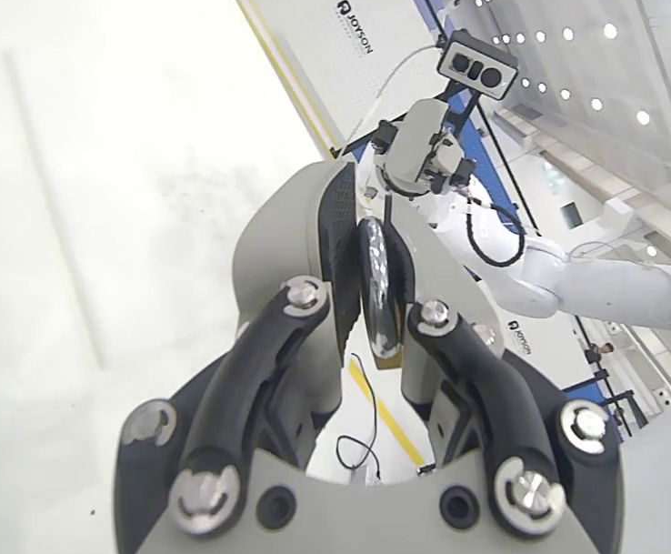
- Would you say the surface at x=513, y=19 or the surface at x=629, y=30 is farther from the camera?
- the surface at x=513, y=19
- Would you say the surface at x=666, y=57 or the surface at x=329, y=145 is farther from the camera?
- the surface at x=666, y=57
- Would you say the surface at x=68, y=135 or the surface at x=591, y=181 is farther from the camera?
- the surface at x=591, y=181
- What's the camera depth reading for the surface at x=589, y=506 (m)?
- 0.07 m
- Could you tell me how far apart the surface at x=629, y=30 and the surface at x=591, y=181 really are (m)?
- 2.08 m
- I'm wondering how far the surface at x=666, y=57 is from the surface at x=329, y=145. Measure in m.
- 4.20 m
